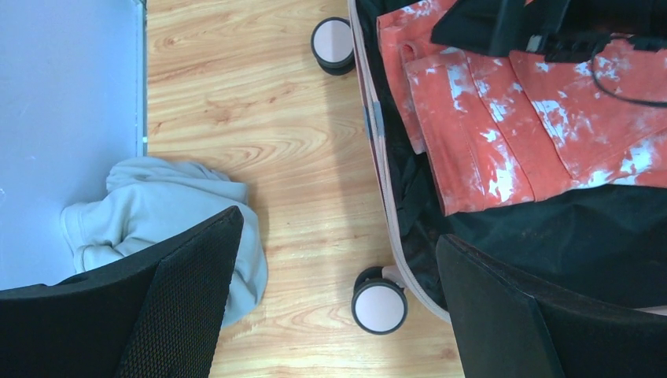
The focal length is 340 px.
Question: To place the crumpled pale garment at (157, 208) at the wheel at (380, 305), which direction across the image would it travel, left or right?
Answer: right

Question: Vertically in the frame, which direction is the wheel at (380, 305) from the crumpled pale garment at (157, 208): down or up?
Answer: down

